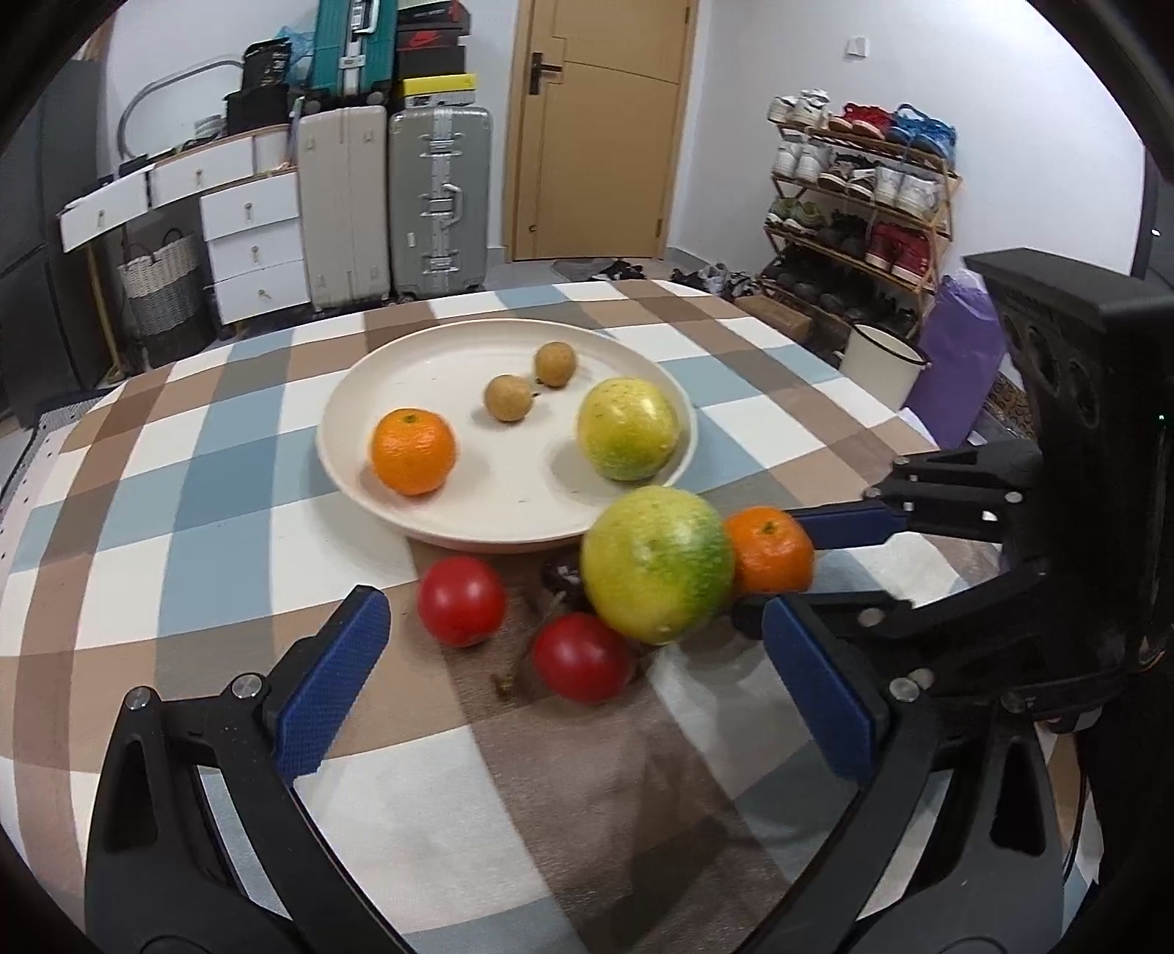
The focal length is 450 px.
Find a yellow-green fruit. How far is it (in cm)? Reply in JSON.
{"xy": [625, 428], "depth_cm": 23.6}
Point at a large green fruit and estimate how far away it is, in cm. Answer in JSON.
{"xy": [658, 555], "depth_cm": 14.5}
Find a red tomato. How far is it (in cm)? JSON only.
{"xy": [462, 594], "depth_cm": 16.9}
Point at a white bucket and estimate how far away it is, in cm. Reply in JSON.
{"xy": [882, 362], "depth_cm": 116.9}
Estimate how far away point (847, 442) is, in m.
0.328
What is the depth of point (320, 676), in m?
0.070
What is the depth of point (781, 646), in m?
0.095
